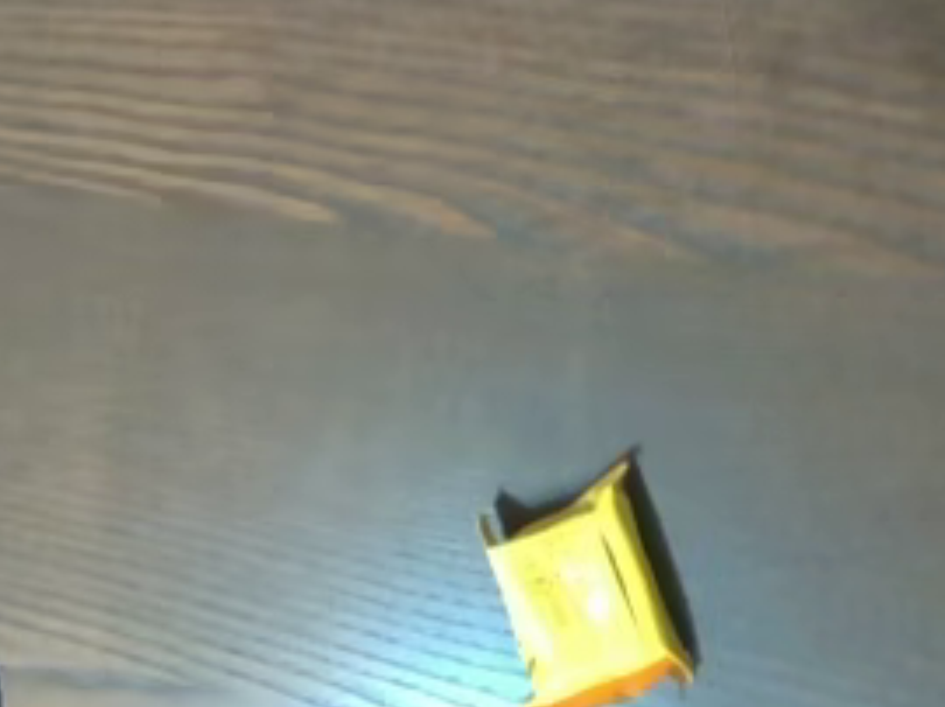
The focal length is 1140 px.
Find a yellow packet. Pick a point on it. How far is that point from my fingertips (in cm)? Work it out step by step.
Where the fingertips would meet: at (493, 657), depth ≈ 9.5 cm
Yellow packet: at (586, 607), depth ≈ 37.3 cm
Ahead = object depth - fingertip depth = 37.3 - 9.5 = 27.8 cm
Right of the fingertips ≈ 2.8 cm
Down from the fingertips ≈ 8.2 cm
Straight-line distance = √(ahead² + right² + down²) = √(27.8² + 2.8² + 8.2²) = 29.1 cm
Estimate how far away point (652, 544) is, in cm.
39.7
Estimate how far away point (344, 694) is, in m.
0.416
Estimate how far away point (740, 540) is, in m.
0.391
